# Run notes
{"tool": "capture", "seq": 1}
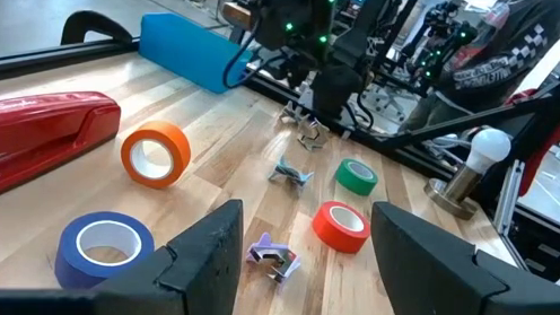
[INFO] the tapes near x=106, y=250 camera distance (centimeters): 27
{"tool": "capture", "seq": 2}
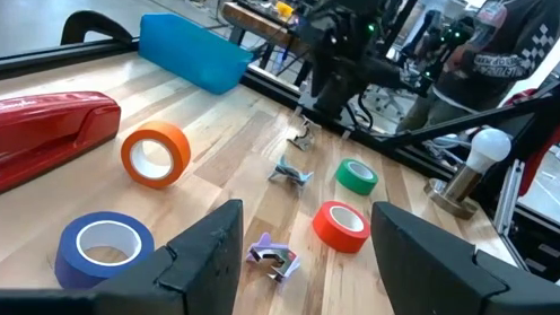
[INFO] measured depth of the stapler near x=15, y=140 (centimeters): 27
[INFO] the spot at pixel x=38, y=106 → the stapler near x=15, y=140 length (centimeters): 3
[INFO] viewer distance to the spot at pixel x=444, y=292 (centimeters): 7
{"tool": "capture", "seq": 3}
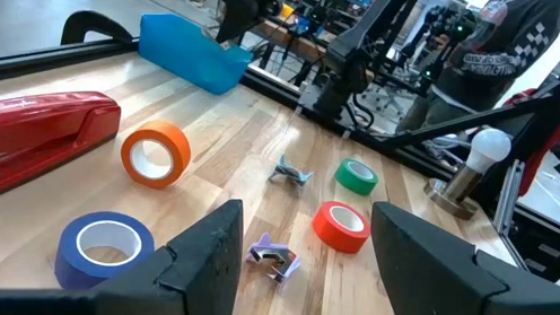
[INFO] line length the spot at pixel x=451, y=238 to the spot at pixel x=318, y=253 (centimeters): 32
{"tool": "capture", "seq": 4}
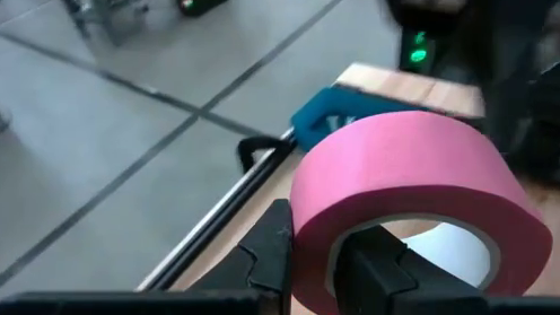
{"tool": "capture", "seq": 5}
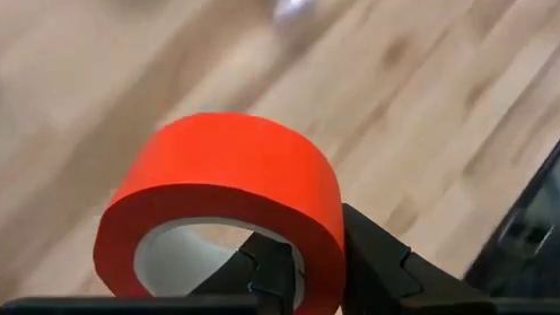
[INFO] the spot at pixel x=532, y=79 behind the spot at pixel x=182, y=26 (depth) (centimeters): 16
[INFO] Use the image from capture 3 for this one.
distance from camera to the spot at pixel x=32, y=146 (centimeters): 29
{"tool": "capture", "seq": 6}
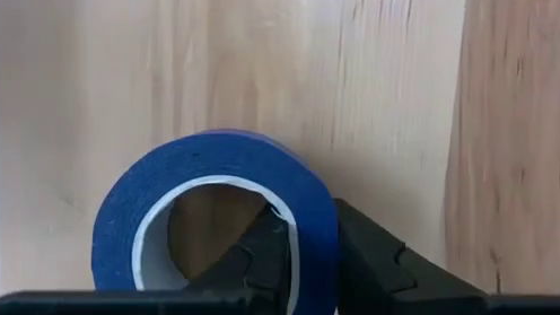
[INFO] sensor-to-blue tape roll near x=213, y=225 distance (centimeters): 11
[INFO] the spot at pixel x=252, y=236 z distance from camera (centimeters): 8
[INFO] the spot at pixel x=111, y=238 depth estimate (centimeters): 9
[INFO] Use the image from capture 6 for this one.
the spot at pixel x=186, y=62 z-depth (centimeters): 10
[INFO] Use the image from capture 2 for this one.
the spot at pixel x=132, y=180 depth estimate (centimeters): 36
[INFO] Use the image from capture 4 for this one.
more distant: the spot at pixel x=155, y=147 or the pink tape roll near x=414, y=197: spot at pixel x=155, y=147
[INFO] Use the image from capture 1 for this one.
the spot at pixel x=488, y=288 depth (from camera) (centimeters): 6
